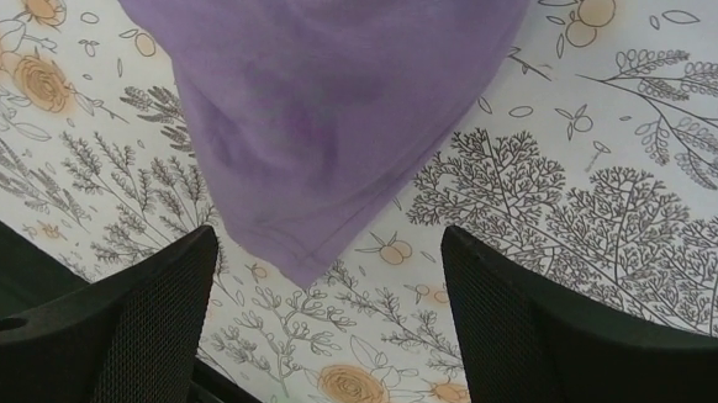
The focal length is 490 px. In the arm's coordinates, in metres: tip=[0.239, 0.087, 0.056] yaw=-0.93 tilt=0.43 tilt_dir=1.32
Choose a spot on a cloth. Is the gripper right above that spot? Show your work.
Cloth: pixel (333, 12)
Spot straight below the gripper: (363, 162)
Error right in the image ≈ -0.010 m
Error up in the image ≈ 0.057 m
Image right, in the arm's axes = (cos(yaw), sin(yaw)) = (cos(-0.93), sin(-0.93)) = (0.598, -0.802)
Image up, in the arm's axes = (-sin(yaw), cos(yaw)) = (0.802, 0.598)
Move = error right × image right + error up × image up = -0.010 × (0.598, -0.802) + 0.057 × (0.802, 0.598) = (0.040, 0.042) m
Target = tip + move = (0.239, 0.087) + (0.040, 0.042) = (0.279, 0.129) m
Distance to move = √(0.040² + 0.042²) = 0.058 m
Lined up (within 0.02 m)? 0.058 ≥ 0.02, so no
